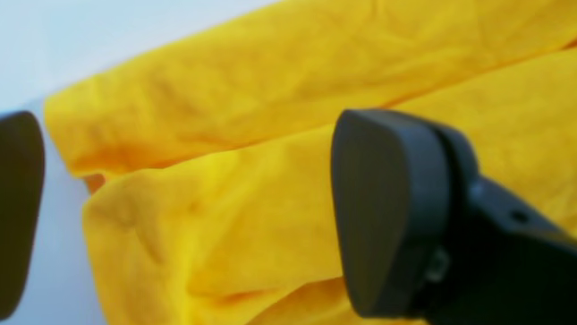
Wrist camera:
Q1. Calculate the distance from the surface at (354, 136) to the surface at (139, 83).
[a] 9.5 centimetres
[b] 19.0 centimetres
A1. [a]

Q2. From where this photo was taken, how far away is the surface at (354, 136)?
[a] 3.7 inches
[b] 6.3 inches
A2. [a]

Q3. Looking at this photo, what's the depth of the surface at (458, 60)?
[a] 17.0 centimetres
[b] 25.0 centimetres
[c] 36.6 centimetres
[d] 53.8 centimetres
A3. [a]

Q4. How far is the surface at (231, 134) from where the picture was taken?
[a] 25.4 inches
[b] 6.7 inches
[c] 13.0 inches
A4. [b]

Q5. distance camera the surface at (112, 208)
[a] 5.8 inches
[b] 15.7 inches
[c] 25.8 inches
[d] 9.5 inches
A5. [a]

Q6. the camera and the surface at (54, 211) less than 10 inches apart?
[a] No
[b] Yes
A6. [b]

